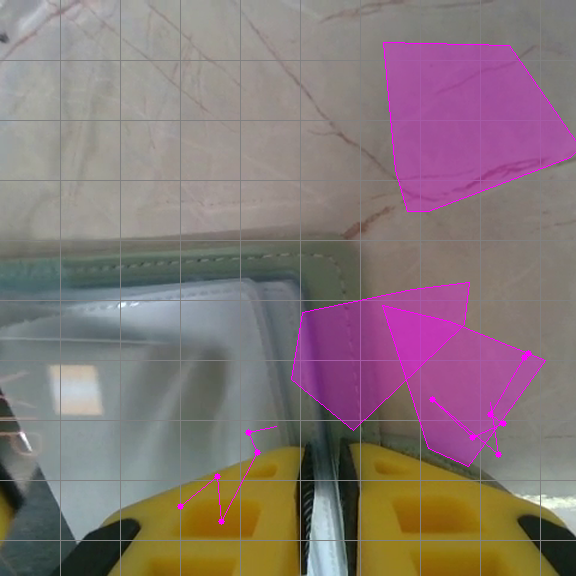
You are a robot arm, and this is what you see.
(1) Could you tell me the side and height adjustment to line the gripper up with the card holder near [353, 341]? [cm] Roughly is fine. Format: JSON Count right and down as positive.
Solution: {"right_cm": 0, "down_cm": -3}
